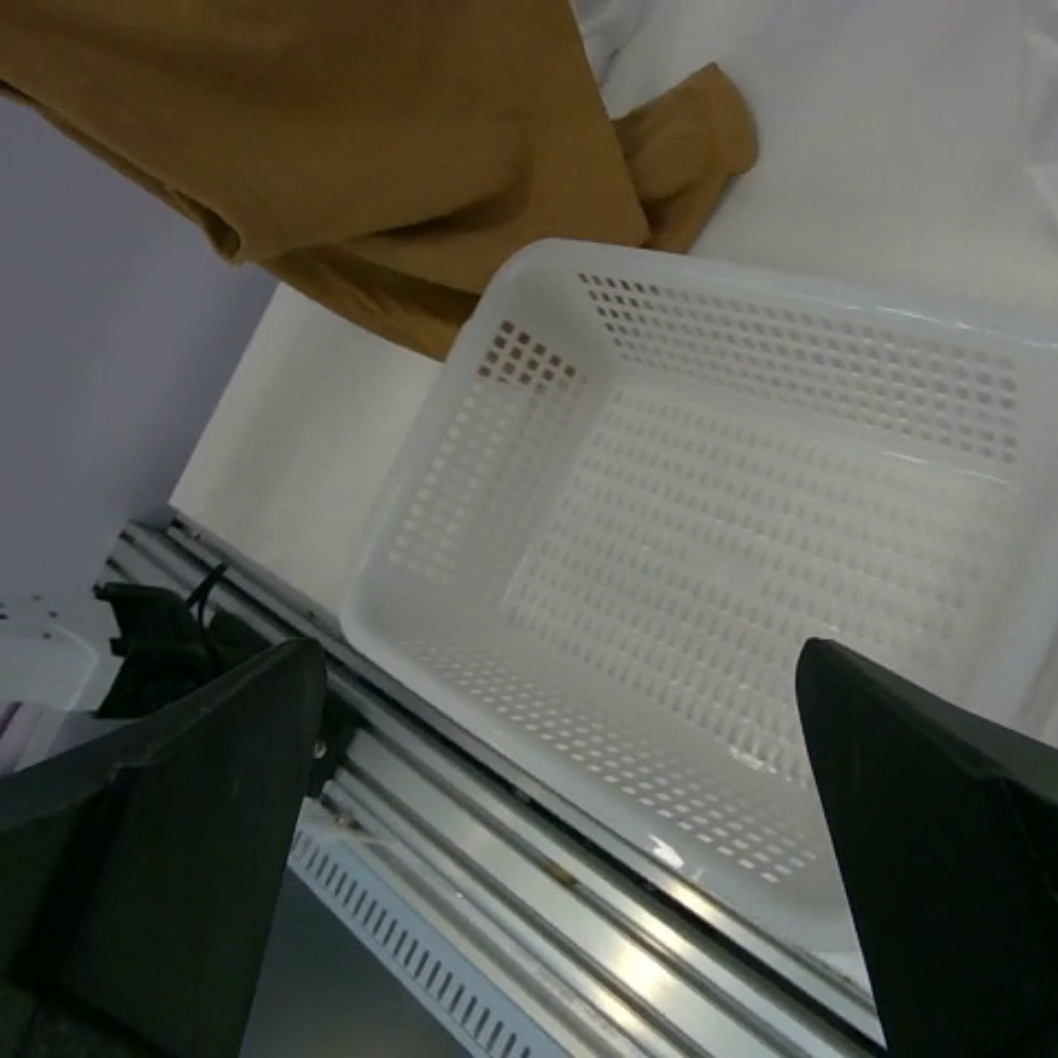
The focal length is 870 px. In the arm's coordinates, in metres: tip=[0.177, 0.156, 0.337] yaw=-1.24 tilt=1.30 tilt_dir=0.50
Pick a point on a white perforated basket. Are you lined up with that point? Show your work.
White perforated basket: at (679, 468)
Where the gripper would land if it went straight down: (929, 794)
Gap right in the image ≈ -0.115 m
Gap up in the image ≈ 0.199 m
Image right, in the arm's axes = (cos(yaw), sin(yaw)) = (cos(-1.24), sin(-1.24)) = (0.325, -0.946)
Image up, in the arm's axes = (-sin(yaw), cos(yaw)) = (0.946, 0.325)
Move = gap right · image right + gap up · image up = -0.115 · (0.325, -0.946) + 0.199 · (0.946, 0.325) = (0.151, 0.173) m
Target = tip + move = (0.177, 0.156) + (0.151, 0.173) = (0.328, 0.329) m
Length of the move = √(0.151² + 0.173²) = 0.230 m
Lined up (within 0.02 m)? 0.230 ≥ 0.02, so no
